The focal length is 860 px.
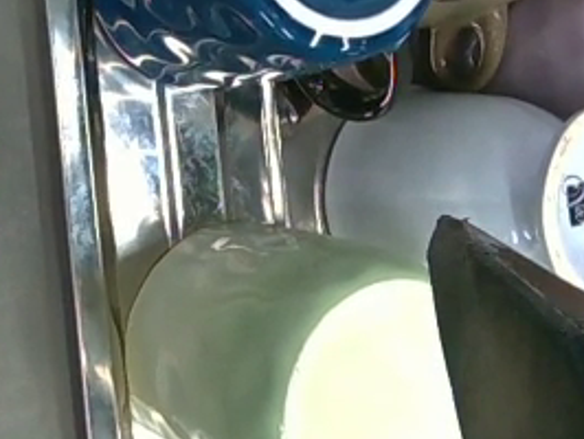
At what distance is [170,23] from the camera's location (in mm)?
252

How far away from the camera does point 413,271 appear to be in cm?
25.3

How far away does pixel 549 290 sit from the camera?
0.371ft

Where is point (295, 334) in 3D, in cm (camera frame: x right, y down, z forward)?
(0.0, 3.0, 23.3)

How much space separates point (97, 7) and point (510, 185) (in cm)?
14.7

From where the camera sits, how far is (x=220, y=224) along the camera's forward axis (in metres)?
0.310

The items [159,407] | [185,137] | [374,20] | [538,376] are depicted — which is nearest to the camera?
[538,376]

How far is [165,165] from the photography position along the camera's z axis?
30.1cm

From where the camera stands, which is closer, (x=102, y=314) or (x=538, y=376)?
(x=538, y=376)

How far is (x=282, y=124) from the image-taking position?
327 millimetres

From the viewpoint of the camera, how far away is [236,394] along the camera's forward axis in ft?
0.787

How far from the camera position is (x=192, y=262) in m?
0.286

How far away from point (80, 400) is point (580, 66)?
206mm

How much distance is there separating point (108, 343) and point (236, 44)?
0.114 meters

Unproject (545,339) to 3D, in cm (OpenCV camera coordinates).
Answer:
(2.9, 1.3, 10.3)

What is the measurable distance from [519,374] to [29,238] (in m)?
0.200

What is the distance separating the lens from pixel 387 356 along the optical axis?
24.6 cm

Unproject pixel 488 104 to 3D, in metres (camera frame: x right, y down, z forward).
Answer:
(0.069, -0.042, 0.313)

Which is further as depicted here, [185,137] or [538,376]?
[185,137]

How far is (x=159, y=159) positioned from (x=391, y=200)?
0.085m

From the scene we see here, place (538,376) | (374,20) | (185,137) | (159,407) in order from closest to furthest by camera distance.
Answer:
(538,376)
(374,20)
(159,407)
(185,137)

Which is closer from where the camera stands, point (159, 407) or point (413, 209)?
point (159, 407)
